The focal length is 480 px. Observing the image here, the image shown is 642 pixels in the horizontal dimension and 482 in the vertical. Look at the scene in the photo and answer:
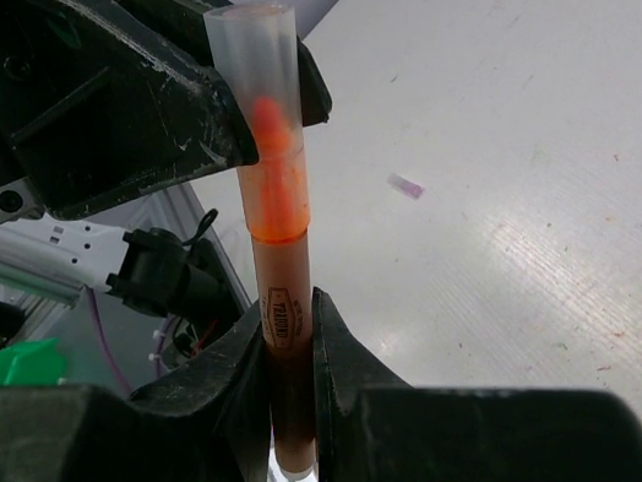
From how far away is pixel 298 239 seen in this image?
0.299ft

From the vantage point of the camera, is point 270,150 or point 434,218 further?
point 434,218

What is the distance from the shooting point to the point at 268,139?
0.080m

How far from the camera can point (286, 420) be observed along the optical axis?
115 millimetres

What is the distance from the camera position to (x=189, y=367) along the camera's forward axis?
89mm

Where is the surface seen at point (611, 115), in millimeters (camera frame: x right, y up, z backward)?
(251, 108, -415)

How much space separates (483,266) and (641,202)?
12.9 cm

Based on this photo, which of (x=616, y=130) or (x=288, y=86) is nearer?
(x=288, y=86)

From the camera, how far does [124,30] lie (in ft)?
0.271

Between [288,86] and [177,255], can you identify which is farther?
[177,255]

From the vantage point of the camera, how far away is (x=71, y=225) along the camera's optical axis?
0.465 meters

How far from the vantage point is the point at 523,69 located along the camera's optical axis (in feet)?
1.597

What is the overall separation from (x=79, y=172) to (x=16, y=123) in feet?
0.060

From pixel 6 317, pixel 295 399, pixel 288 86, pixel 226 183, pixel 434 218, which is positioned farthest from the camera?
pixel 6 317

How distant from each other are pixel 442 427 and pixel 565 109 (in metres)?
0.482

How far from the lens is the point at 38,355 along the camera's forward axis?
2.397 feet

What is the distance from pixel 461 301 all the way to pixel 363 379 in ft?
1.203

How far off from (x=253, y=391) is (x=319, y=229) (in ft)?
1.560

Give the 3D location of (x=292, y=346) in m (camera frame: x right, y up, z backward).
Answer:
(-0.006, -0.023, -0.105)

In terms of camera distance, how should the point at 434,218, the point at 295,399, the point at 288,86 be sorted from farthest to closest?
1. the point at 434,218
2. the point at 295,399
3. the point at 288,86

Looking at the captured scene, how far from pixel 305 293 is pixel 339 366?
0.056 ft

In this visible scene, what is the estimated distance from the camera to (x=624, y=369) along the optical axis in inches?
13.34

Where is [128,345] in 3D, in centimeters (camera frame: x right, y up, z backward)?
(-28.0, -15.1, -69.0)
